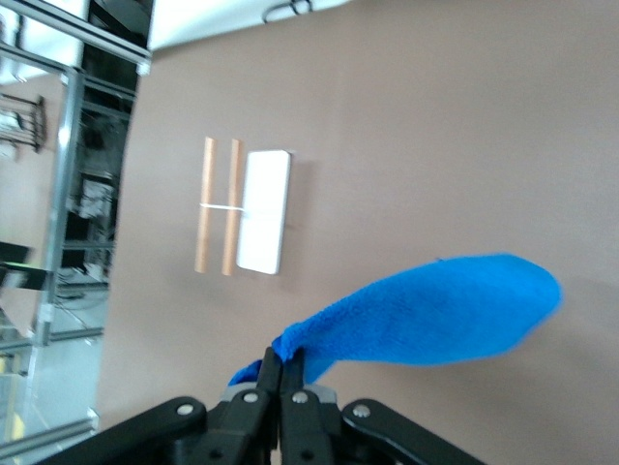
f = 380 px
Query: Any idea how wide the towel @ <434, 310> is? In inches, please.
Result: 1.8 in.
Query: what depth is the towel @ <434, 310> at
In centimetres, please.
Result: 18.0 cm.
